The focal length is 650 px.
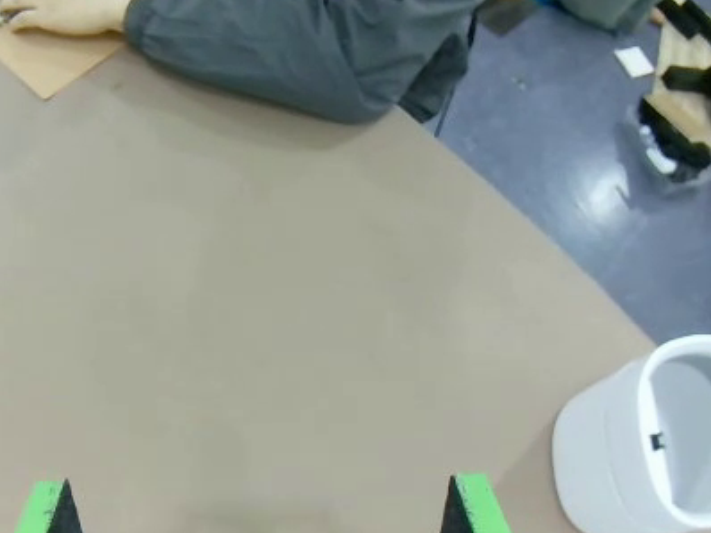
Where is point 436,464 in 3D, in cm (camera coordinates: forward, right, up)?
(49.0, 6.6, -15.3)

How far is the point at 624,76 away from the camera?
2026 mm

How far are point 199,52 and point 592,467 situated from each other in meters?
0.473

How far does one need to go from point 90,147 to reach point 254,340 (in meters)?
0.242

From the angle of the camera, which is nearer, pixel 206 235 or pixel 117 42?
pixel 206 235

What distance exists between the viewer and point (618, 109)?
1.946 m

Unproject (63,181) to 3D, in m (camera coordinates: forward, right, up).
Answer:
(0.540, -0.260, 0.080)

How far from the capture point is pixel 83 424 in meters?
0.456

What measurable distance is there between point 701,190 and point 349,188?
1.719 meters

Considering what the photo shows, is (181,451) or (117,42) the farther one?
(117,42)

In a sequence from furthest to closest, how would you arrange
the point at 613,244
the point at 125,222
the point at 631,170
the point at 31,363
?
1. the point at 631,170
2. the point at 613,244
3. the point at 125,222
4. the point at 31,363

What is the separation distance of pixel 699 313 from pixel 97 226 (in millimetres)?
1681

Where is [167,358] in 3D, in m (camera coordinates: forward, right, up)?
(0.490, -0.147, -0.072)

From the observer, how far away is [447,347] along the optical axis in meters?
0.533

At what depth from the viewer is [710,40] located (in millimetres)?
2150

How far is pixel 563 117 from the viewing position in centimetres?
188.1

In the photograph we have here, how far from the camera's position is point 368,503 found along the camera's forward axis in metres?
0.469

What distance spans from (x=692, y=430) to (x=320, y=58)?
1.441 feet

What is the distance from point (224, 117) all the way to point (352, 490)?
1.165 ft

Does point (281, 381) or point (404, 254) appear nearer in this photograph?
point (281, 381)

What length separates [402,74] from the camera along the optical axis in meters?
0.567

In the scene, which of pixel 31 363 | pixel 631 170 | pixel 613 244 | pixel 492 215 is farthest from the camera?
pixel 631 170

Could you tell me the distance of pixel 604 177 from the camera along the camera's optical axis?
181.1 centimetres
